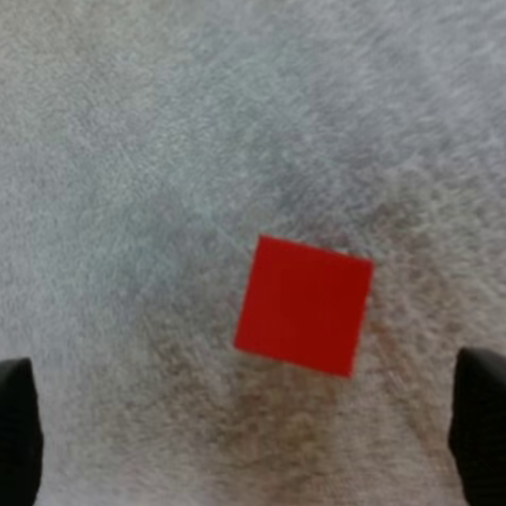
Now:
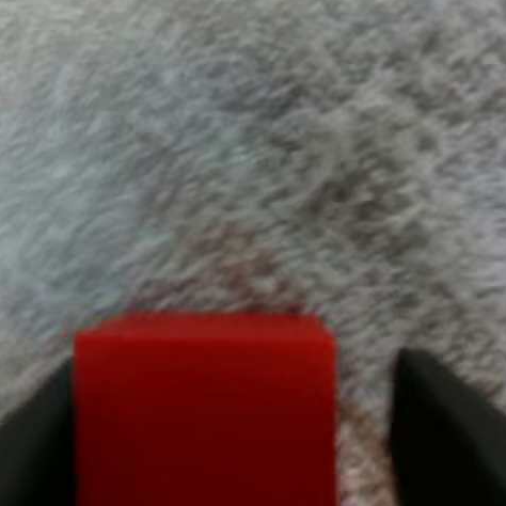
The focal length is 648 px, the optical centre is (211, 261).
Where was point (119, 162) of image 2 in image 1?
[274, 177]
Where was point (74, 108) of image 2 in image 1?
[256, 146]
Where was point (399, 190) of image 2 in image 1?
[420, 215]
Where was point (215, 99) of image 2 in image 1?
[330, 154]
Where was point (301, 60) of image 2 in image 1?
[378, 142]
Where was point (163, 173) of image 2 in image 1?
[297, 186]
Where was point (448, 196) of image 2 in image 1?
[445, 223]
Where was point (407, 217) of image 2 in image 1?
[422, 229]
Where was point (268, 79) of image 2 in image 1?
[360, 148]
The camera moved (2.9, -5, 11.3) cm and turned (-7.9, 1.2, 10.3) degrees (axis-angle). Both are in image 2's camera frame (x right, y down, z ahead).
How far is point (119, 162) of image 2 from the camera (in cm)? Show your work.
Match in image 1: (274, 177)
Lens distortion: small
Corrected for the turn = (274, 177) rotated by (7.9, -1.2, -10.3) degrees = (237, 75)
Parallax in x = 237 − 119 = 118 px
Pixels from centre = 237 − 211 = 26 px
Depth = (focal length × move right − pixels from centre × move ahead) ÷ parallax = (648 × 2.9 − 26 × 11.3) ÷ 118 = (1879.2 − 293.8) ÷ 118 = 1585.4 ÷ 118 = 13.4 cm
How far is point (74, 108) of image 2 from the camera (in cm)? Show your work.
Match in image 1: (256, 146)
Lens distortion: small
Corrected for the turn = (256, 146) rotated by (7.9, -1.2, -10.3) degrees = (214, 46)
Parallax in x = 214 − 74 = 140 px
Pixels from centre = 214 − 211 = 3 px
Depth = (focal length × move right − pixels from centre × move ahead) ÷ parallax = (648 × 2.9 − 3 × 11.3) ÷ 140 = (1879.2 − 33.9) ÷ 140 = 1845.3 ÷ 140 = 13.2 cm
